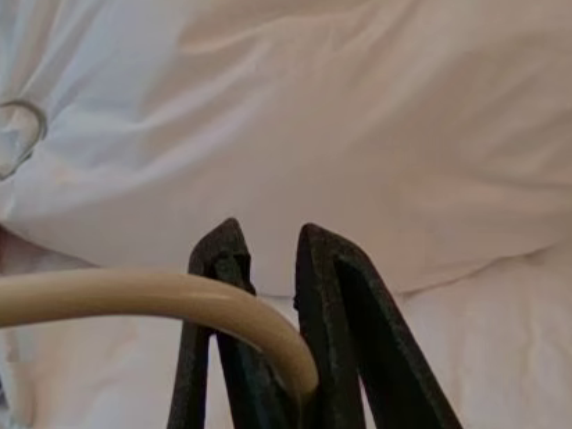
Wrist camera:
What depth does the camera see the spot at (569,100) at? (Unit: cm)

92.2 centimeters

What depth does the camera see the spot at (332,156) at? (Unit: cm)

84.1 centimeters

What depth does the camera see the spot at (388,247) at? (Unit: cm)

90.2 centimeters

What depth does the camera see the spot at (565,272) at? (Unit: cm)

101.6 centimeters

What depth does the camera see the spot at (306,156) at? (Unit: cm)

83.5 centimeters

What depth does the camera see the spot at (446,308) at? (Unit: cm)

93.1 centimeters

